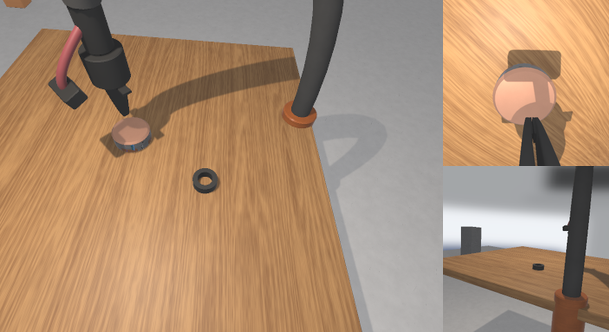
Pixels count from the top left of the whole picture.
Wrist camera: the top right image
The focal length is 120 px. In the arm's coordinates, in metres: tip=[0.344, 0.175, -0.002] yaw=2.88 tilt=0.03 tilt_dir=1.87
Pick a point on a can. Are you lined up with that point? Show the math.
Can: at (524, 93)
Going straight down, the gripper lands at: (528, 102)
Error right in the picture ≈ -0.006 m
Error up in the picture ≈ 0.012 m
Picture right, in the arm's axes = (cos(yaw), sin(yaw)) = (cos(2.88), sin(2.88)) = (-0.966, 0.259)
Picture up, in the arm's axes = (-sin(yaw), cos(yaw)) = (-0.259, -0.966)
Move = error right × picture right + error up × picture up = -0.006 × (-0.966, 0.259) + 0.012 × (-0.259, -0.966) = (0.003, -0.013) m
Target = tip + move = (0.344, 0.175) + (0.003, -0.013) = (0.347, 0.162) m
Distance to move = √(0.003² + (-0.013)²) = 0.013 m
Lined up (within 0.02 m)? 0.013 < 0.02, so yes
